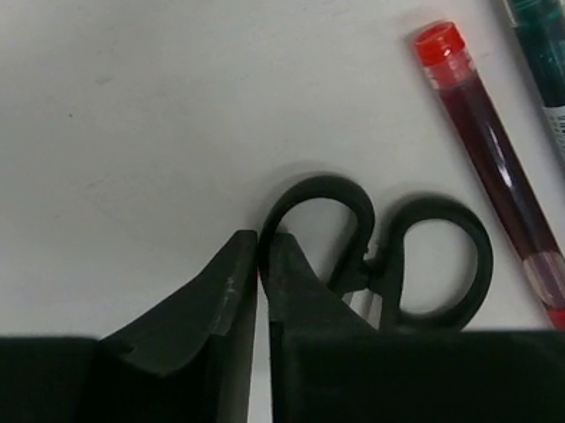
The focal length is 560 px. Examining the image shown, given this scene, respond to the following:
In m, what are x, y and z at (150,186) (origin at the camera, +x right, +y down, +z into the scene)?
(-0.034, -0.007, 0.146)

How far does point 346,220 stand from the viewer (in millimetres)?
140

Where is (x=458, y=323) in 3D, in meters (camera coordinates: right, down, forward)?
(0.046, 0.029, 0.146)

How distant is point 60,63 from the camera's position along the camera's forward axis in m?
0.131

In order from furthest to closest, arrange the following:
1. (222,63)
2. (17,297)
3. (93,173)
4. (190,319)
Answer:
(17,297) → (93,173) → (222,63) → (190,319)

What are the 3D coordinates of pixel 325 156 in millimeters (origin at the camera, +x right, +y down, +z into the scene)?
(10, -13, 132)

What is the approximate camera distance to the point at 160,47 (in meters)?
0.124

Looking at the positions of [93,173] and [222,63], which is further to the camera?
[93,173]

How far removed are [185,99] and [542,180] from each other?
8.4cm

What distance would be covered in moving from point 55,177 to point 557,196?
12.6 cm

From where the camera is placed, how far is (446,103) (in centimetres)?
11.6

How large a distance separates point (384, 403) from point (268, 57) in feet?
0.327

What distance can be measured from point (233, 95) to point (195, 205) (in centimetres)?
3.4

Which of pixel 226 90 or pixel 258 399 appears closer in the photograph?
pixel 258 399

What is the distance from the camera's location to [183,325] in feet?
0.283

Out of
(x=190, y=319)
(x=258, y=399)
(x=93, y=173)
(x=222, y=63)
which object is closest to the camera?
(x=258, y=399)

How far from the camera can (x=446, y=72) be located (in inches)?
4.39

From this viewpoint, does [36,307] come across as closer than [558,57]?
No

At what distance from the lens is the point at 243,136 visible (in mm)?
133

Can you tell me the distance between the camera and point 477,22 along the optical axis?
0.109 m

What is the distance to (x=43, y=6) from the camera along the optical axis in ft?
0.407

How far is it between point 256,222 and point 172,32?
52 millimetres

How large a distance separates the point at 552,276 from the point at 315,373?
0.117m
